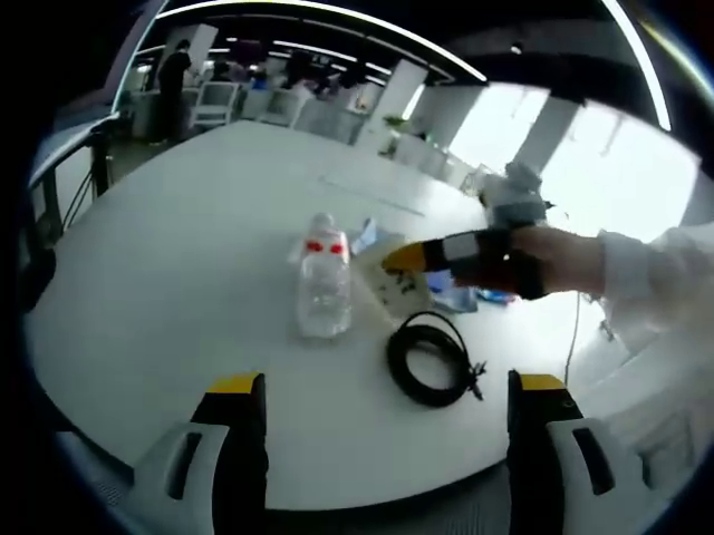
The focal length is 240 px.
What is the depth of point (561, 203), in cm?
196.7
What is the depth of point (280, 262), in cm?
27.3
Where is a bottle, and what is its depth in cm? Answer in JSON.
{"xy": [322, 283], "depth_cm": 22.5}
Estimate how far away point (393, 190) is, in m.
0.683
